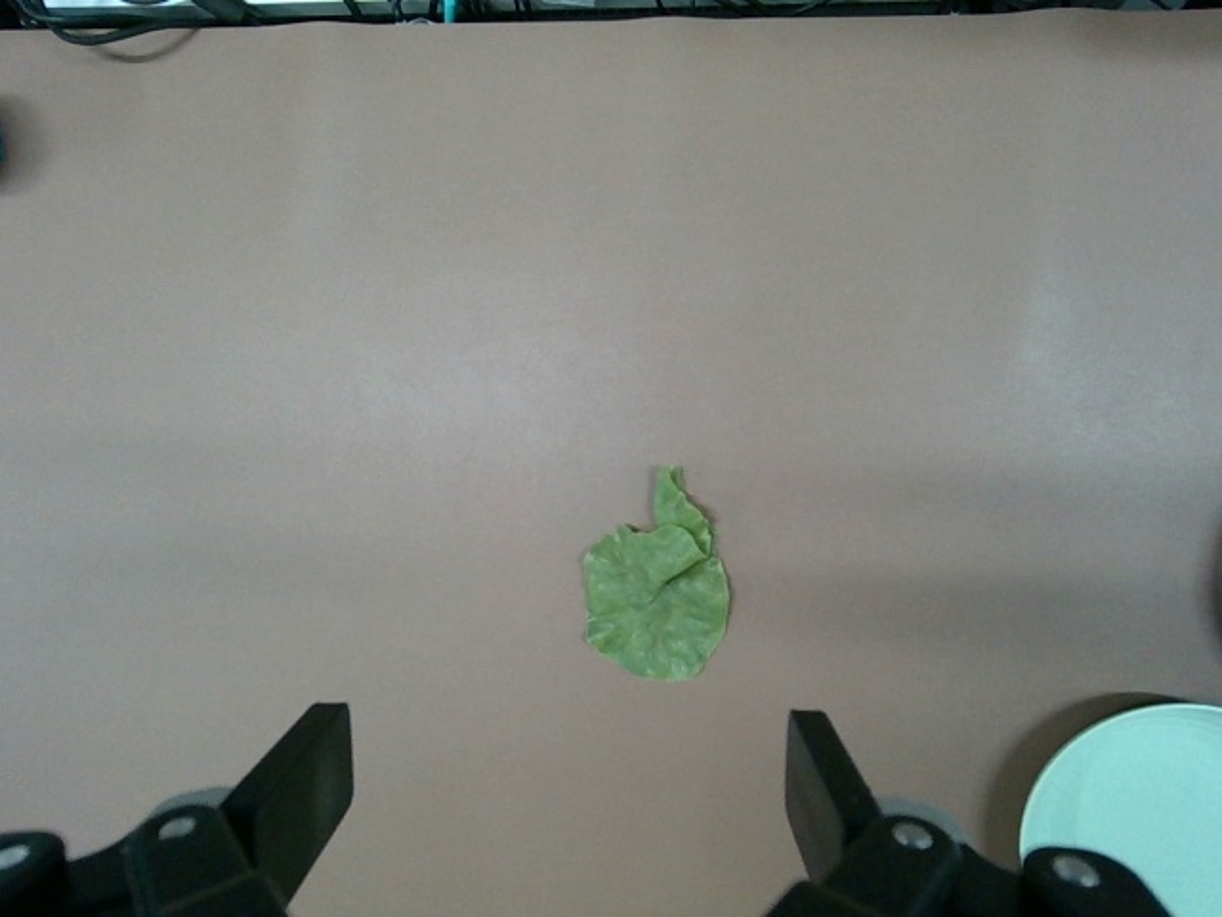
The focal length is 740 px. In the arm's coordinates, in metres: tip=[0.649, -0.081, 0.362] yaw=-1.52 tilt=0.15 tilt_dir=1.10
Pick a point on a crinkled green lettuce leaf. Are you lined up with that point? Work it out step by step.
Crinkled green lettuce leaf: at (655, 583)
Where the gripper would land: (670, 550)
Error right in the image ≈ -0.010 m
Error up in the image ≈ -0.024 m
Image right, in the arm's axes = (cos(yaw), sin(yaw)) = (cos(-1.52), sin(-1.52)) = (0.051, -0.999)
Image up, in the arm's axes = (-sin(yaw), cos(yaw)) = (0.999, 0.051)
Move = error right · image right + error up · image up = -0.010 · (0.051, -0.999) + (-0.024) · (0.999, 0.051) = (-0.024, 0.009) m
Goal = tip + move = (0.649, -0.081) + (-0.024, 0.009) = (0.625, -0.072) m
Length of the move = √((-0.024)² + 0.009²) = 0.026 m
Lined up (within 0.02 m)? 0.026 ≥ 0.02, so no
